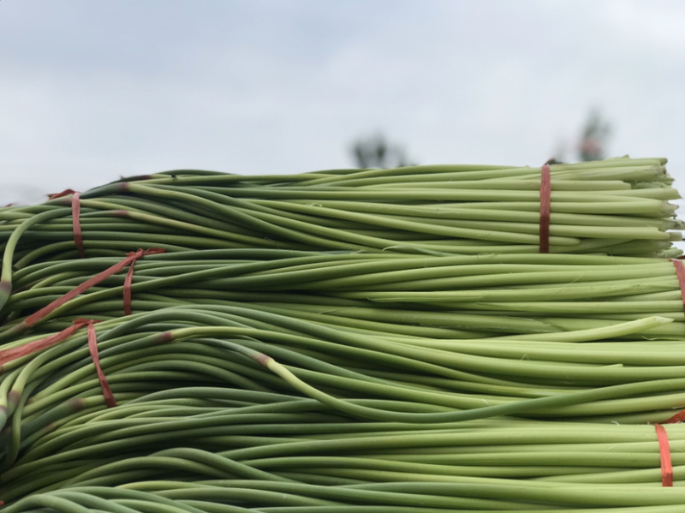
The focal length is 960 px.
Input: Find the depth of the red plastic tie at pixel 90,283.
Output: It's about 25.7 in away.
